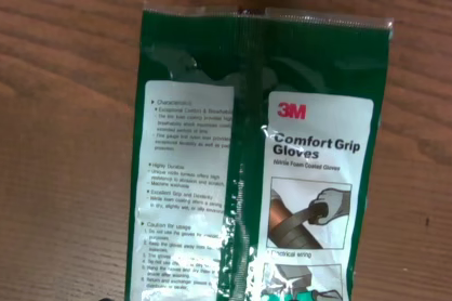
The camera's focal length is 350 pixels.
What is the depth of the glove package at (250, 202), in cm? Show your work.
Actual size ≈ 13.4 cm
Endpoints: (132, 193), (363, 212)
Size in pixels = √((363 − 132)² + (212 − 193)²) = 232 px
Distance = focal length × actual size / size in pixels = 350 × 13.4 / 232 = 20.2 cm
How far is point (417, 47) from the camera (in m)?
0.204
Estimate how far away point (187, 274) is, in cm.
19.9
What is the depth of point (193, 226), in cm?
19.6
